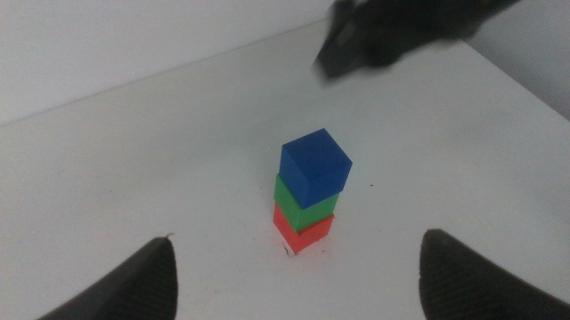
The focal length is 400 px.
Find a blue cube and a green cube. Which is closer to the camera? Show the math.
Blue cube: pixel (315, 165), depth ~ 37.8 cm
Green cube: pixel (301, 217), depth ~ 41.8 cm
Depths: 37.8 < 41.8
Answer: blue cube
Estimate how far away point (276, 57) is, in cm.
69.7
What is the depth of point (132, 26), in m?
0.585
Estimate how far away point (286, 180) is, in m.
0.413
